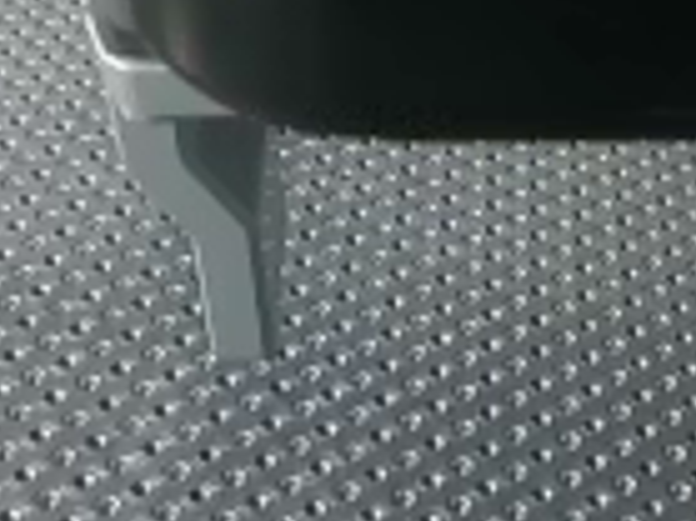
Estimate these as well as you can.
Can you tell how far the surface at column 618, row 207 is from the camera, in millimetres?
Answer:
692 millimetres
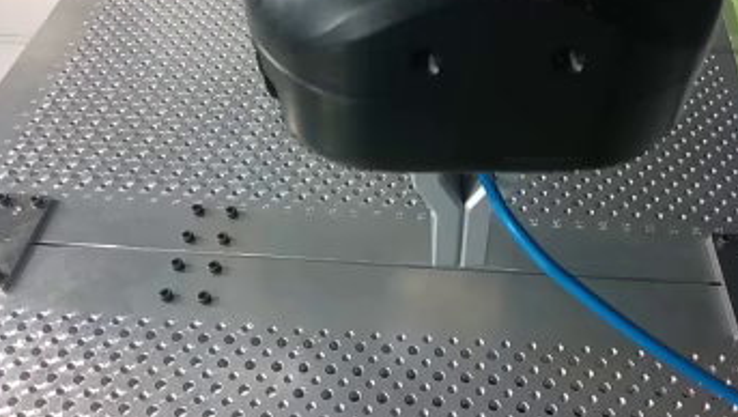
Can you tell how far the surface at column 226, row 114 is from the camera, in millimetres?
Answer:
675 millimetres
